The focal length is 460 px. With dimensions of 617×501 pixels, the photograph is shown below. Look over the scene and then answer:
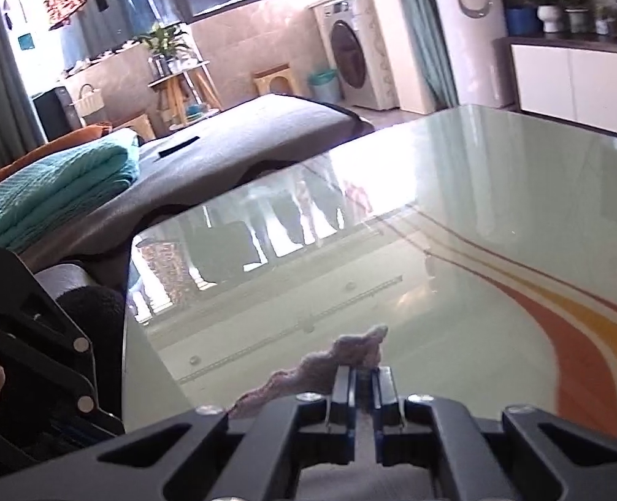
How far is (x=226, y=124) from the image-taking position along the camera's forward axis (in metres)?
1.644

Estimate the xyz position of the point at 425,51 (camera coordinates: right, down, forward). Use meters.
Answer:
(0.632, -1.138, 2.360)

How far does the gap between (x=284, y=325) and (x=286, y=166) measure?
83.6cm

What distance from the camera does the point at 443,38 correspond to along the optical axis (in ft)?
7.429

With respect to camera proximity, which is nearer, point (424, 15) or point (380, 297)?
point (380, 297)

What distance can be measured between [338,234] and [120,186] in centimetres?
92.8

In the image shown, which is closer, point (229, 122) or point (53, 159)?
point (53, 159)

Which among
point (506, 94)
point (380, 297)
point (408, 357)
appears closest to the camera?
point (408, 357)

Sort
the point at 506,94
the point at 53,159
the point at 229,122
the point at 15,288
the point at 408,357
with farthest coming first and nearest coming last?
the point at 506,94 → the point at 229,122 → the point at 53,159 → the point at 408,357 → the point at 15,288

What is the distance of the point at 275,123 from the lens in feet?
4.553

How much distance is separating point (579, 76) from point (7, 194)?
2193mm

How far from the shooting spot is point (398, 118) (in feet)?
8.975

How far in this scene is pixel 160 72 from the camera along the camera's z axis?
10.619 ft

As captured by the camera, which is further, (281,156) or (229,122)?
(229,122)

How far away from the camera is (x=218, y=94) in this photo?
3.528 meters

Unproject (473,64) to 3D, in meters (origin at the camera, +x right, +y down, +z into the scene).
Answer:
(0.835, -0.991, 2.146)

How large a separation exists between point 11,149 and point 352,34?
224.1 cm

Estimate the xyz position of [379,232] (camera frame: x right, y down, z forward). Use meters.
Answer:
(0.075, -0.019, 0.480)

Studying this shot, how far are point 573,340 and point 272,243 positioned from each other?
359 millimetres

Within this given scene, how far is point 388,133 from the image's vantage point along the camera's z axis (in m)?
0.781

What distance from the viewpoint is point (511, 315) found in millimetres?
309

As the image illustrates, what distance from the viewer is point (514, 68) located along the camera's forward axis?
1.980 m

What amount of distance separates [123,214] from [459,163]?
795 mm
